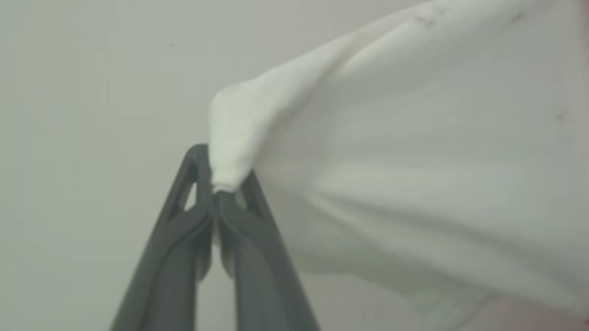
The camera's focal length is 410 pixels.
**Question:** Depth estimate for the spot at column 94, row 194, please.
[1] 196 mm
[2] 312 mm
**Answer:** 2

**Question:** is the camera less than 700 mm away from the spot at column 58, row 110
[1] Yes
[2] No
**Answer:** 1

**Question:** the depth at the spot at column 334, row 0?
[1] 292 mm
[2] 200 mm
**Answer:** 1

**Question:** Straight-line distance, the spot at column 94, row 194 to the spot at column 58, row 110?
[1] 119 mm
[2] 49 mm
[3] 77 mm
[4] 32 mm
**Answer:** 3

**Question:** quick q: the spot at column 149, row 36 under 200 mm from the cam?
[1] Yes
[2] No
**Answer:** 2

**Question:** What is the distance between the camera and the spot at column 121, row 94?
[1] 639 mm
[2] 1326 mm
[3] 308 mm
**Answer:** 3

